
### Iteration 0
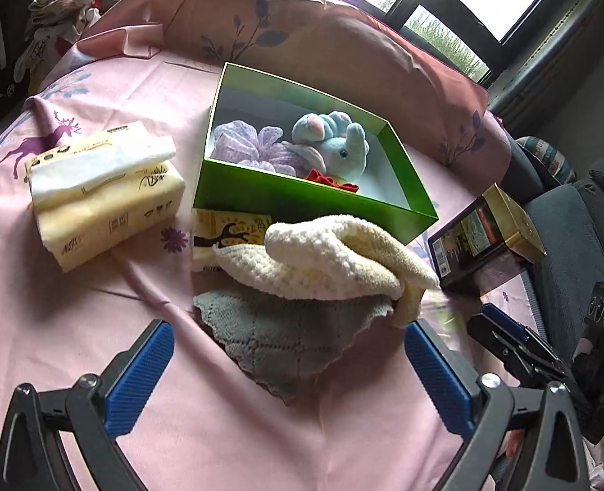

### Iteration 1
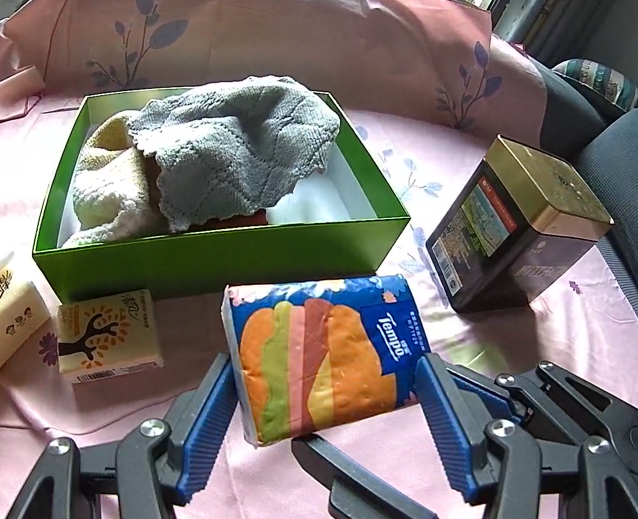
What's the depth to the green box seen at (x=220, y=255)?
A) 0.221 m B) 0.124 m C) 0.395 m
A)
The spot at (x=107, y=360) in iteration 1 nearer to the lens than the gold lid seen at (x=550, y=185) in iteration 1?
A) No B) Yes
B)
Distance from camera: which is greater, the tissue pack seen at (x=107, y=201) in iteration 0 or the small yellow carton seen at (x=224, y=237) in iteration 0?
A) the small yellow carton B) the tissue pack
A)
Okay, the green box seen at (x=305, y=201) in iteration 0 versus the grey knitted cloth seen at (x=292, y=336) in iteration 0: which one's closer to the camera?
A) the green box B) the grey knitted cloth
B)
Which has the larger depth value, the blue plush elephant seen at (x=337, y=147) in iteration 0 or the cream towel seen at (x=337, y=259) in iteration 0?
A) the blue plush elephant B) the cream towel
A)
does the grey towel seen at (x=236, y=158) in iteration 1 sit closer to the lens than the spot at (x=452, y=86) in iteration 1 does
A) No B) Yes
B)
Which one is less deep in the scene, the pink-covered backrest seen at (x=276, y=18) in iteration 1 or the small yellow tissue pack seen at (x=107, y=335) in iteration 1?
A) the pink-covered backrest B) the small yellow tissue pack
B)
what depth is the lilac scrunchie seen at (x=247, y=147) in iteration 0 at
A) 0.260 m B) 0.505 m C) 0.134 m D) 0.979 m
A)
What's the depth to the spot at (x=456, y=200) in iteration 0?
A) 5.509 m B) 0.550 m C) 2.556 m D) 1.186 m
B)
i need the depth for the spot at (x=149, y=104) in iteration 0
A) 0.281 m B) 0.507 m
A)
